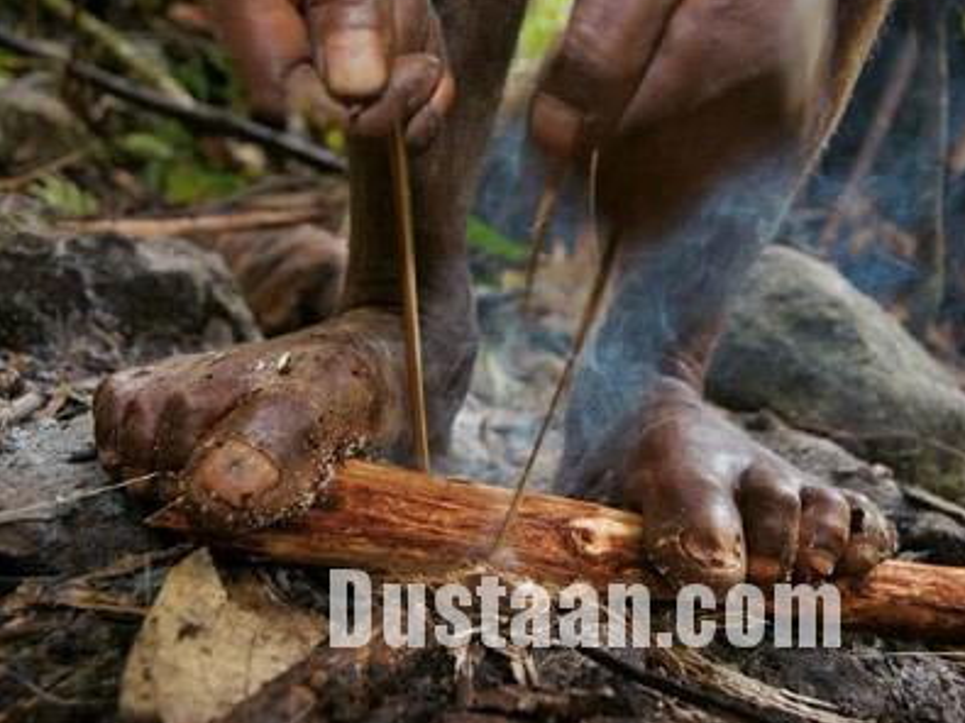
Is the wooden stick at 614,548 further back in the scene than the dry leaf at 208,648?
yes
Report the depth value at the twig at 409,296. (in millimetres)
about 459 millimetres
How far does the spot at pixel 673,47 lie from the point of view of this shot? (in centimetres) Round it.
about 39 centimetres
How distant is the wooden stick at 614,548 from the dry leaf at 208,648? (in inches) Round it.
about 6 inches
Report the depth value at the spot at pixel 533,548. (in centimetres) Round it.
about 47 centimetres
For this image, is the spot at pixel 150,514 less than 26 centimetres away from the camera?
no
